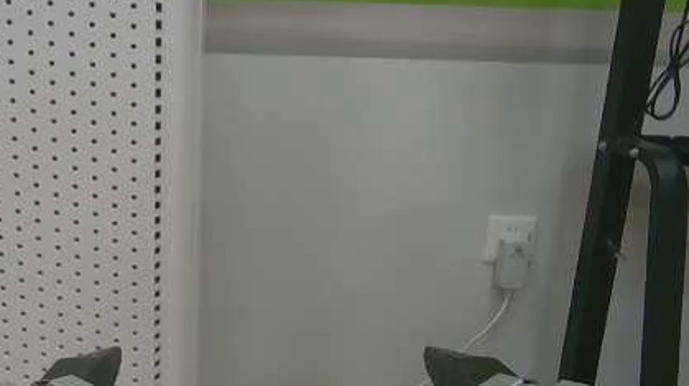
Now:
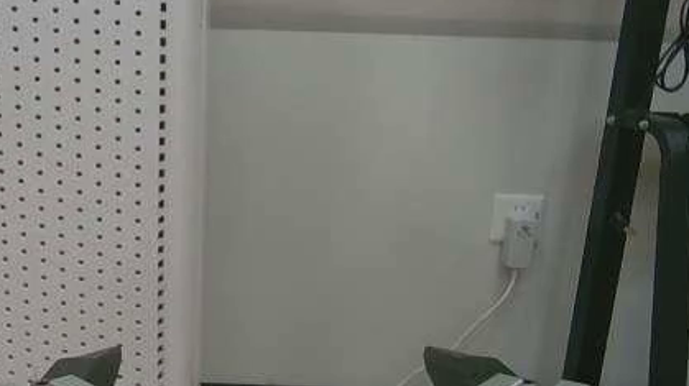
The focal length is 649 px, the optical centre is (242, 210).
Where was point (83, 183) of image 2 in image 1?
[79, 227]
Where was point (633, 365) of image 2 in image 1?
[624, 382]
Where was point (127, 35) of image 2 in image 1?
[122, 84]
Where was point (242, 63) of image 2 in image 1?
[238, 86]
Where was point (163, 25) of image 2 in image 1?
[158, 73]
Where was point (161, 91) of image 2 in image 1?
[157, 137]
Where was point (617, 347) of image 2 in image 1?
[609, 365]
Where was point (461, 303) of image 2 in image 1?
[455, 322]
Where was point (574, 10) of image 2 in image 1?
[567, 34]
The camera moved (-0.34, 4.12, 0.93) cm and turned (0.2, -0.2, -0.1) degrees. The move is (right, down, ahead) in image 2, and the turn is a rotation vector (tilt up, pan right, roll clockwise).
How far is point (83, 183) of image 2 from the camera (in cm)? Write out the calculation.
Match in image 1: (79, 227)
Lens distortion: small
Without the rotation = (79, 227) rotated by (-0.2, 0.2, 0.1) degrees = (81, 229)
Parallax in y = 229 − 183 = 46 px
Pixels from centre = 229 − 210 = 19 px
Depth = (focal length × move down − pixels from centre × move ahead) / parallax = (649 × 4.12 − 19 × 0.93) / 46 = (2673.88 − 17.67) / 46 = 2656.21 / 46 = 57.7 cm
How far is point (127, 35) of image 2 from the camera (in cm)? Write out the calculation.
Match in image 1: (122, 84)
Lens distortion: small
Without the rotation = (122, 84) rotated by (-0.2, 0.2, 0.1) degrees = (125, 86)
Parallax in y = 86 − 35 = 51 px
Pixels from centre = 86 − 210 = -124 px
Depth = (focal length × move down − pixels from centre × move ahead) / parallax = (649 × 4.12 − (-124) × 0.93) / 51 = (2673.88 − (-115.32)) / 51 = 2789.2 / 51 = 54.7 cm
